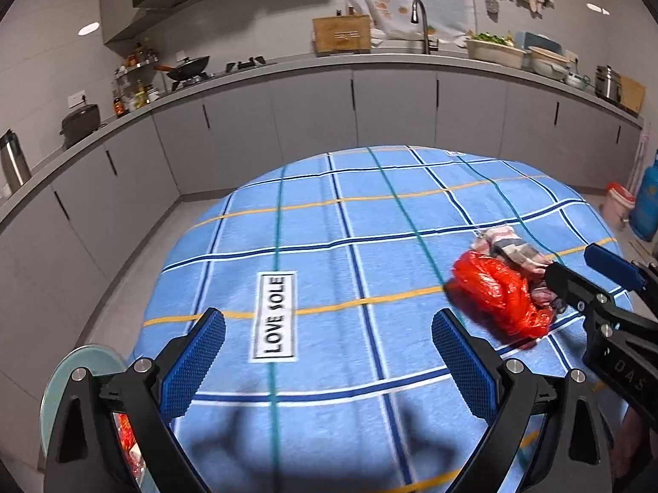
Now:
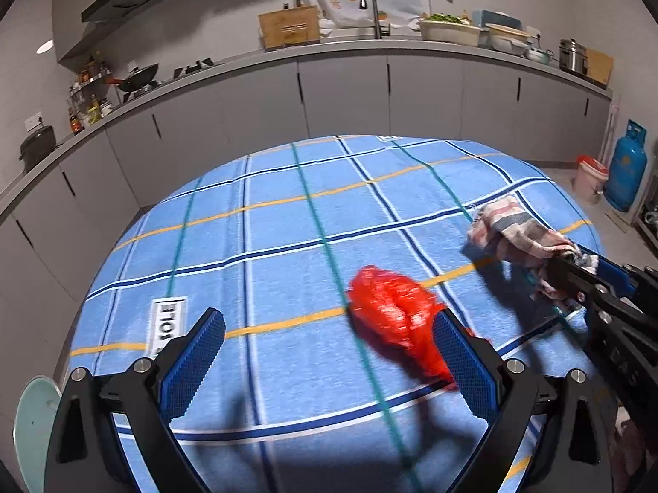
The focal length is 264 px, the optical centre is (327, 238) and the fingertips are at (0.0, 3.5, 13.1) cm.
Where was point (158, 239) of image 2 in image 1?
[251, 218]
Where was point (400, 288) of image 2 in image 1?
[496, 266]
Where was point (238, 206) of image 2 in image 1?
[333, 198]
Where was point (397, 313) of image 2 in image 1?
[496, 285]
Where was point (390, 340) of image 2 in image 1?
[484, 308]
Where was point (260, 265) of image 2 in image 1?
[365, 249]
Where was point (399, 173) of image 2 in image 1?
[469, 185]
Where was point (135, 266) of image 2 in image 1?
[229, 241]
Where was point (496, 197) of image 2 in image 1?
[544, 213]
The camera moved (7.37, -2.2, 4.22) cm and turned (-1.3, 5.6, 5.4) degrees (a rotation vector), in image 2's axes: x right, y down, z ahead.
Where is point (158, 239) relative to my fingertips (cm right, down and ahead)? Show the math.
In image 1: (251, 218)
Lens distortion: too large to triangulate
Estimated depth ≈ 27.0 cm
Right of the camera ≈ -20.4 cm
Down from the camera ≈ 0.1 cm
From the fingertips = (right, down, depth) − fingertips = (-20.4, 0.1, 27.0) − (0.0, 3.5, 13.1) = (-20.4, -3.4, 13.9) cm
Would closing now pinch that exact spot? no
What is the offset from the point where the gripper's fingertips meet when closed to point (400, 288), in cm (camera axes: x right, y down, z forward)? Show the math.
In image 1: (496, 266)
Lens distortion: too large to triangulate
Estimated depth ≈ 14.8 cm
Right of the camera = (x − centre x) × depth / focal length = (400 − 327) × 14.8 / 264 = 4.1 cm
Down from the camera = (y − centre y) × depth / focal length = (288 − 238) × 14.8 / 264 = 2.8 cm
From the fingertips = (right, down, depth) − fingertips = (4.1, 2.8, 14.8) − (0.0, 3.5, 13.1) = (4.1, -0.7, 1.7) cm
Would closing now pinch that exact spot? no
